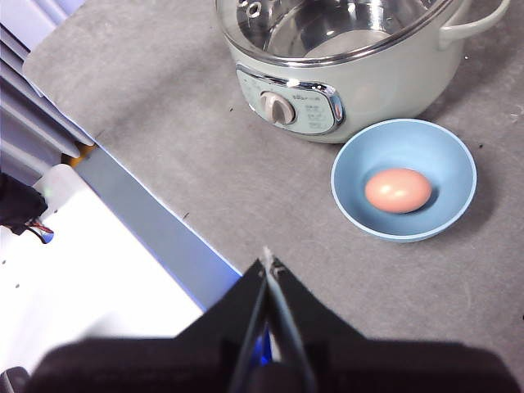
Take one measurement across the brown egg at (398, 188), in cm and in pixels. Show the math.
Actual size ≈ 4.3 cm
Edge pixels: (398, 169), (398, 213)
Size in the image = 213 - 169 = 44 px
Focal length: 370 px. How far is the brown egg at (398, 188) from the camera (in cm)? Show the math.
Distance from the camera = focal length · actual size / size in the image = 370 · 4.3 / 44 = 36.2 cm
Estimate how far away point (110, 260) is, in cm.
45.3
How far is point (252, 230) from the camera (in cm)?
41.0
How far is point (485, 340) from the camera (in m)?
0.303
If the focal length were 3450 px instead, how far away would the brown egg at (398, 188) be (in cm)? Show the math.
Distance from the camera = focal length · actual size / size in the image = 3450 · 4.3 / 44 = 337.2 cm
